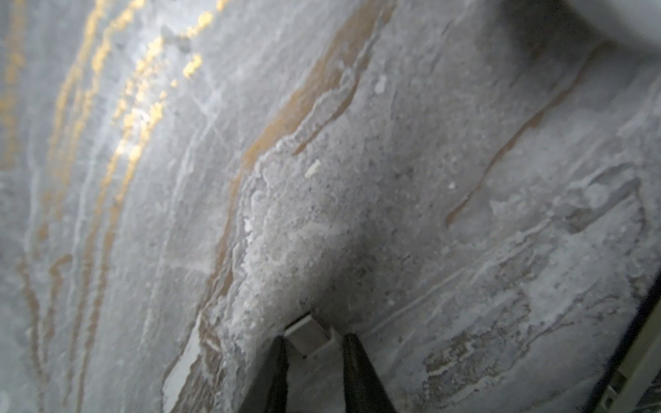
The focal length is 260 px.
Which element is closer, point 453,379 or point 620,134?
point 620,134

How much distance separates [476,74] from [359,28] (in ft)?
0.108

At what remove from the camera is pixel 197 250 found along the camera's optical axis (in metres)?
0.073

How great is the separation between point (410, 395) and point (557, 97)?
0.124 metres

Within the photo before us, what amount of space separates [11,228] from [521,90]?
0.137 m

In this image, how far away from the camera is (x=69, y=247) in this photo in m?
0.066

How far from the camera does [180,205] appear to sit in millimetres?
67

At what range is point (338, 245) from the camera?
0.268 feet

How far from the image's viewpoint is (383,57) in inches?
2.45

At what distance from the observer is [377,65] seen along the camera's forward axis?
63 millimetres

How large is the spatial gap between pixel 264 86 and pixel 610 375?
217mm

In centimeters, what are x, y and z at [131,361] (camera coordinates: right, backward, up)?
(-6.9, -8.6, -5.0)

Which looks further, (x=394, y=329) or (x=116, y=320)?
(x=394, y=329)

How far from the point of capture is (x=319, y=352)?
0.100 metres

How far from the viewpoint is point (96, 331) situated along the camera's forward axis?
78mm

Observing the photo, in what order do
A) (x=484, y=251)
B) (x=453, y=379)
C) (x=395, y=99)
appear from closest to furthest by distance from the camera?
1. (x=395, y=99)
2. (x=484, y=251)
3. (x=453, y=379)

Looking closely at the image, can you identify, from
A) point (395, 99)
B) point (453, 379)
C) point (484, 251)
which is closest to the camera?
point (395, 99)

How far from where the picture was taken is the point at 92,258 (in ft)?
0.224

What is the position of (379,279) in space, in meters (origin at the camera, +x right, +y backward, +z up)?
(0.017, -0.091, -0.023)

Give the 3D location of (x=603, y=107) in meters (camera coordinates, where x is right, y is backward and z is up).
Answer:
(0.079, -0.079, 0.027)

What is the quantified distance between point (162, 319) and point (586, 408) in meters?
0.231

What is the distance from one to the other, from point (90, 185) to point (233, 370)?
76mm
